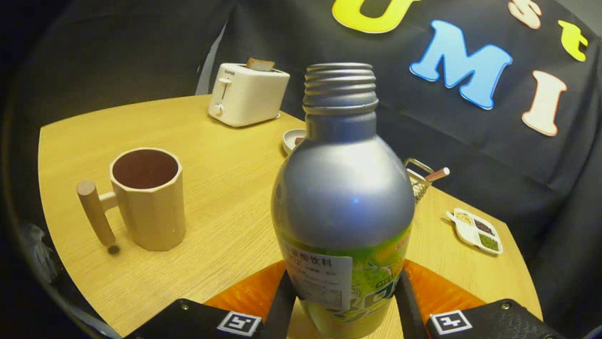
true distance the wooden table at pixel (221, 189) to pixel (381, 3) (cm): 87.4
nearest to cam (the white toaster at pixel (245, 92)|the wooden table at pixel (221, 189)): wooden table
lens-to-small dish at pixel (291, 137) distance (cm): 62.1
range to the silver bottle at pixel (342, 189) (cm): 7.7
